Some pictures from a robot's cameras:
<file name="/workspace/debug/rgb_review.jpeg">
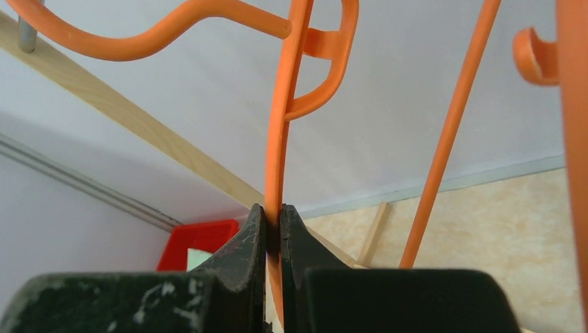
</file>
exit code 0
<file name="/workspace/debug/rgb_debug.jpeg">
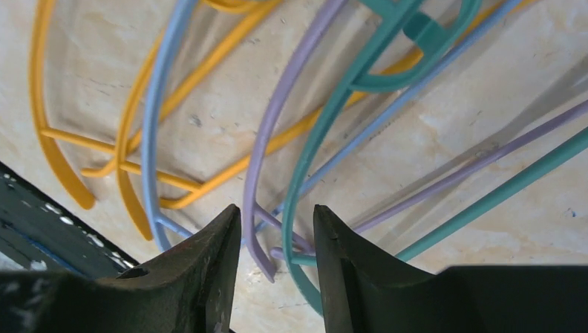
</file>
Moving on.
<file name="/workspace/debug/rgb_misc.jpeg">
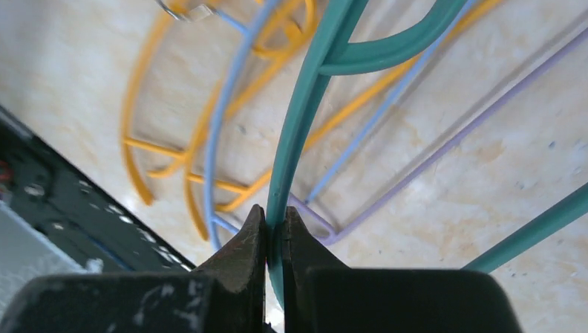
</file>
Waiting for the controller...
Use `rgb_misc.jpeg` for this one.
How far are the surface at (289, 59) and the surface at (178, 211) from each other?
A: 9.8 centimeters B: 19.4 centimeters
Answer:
B
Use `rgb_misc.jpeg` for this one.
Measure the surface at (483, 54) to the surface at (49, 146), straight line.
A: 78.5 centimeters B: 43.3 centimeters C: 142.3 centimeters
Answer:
B
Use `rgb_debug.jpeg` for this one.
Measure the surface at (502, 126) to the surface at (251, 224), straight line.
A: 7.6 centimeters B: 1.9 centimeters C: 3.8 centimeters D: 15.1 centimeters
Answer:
D
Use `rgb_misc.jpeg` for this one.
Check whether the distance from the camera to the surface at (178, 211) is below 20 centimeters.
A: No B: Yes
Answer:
A
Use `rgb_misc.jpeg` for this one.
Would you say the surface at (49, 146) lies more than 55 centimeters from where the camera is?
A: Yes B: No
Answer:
B
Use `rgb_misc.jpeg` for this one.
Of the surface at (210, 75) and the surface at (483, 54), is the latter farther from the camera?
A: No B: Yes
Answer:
A
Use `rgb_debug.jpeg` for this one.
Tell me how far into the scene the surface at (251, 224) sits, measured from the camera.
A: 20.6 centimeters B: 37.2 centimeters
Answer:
A
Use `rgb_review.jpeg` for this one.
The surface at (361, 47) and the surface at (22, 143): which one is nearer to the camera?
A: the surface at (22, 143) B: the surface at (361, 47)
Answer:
B
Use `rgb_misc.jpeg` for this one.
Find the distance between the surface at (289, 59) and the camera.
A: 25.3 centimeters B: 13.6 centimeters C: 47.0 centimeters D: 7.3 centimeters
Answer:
A
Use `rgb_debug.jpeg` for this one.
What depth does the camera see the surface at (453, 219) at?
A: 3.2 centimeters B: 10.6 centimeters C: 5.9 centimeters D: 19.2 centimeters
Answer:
D
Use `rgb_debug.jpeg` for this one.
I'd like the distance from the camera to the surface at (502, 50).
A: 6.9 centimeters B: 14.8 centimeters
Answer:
B
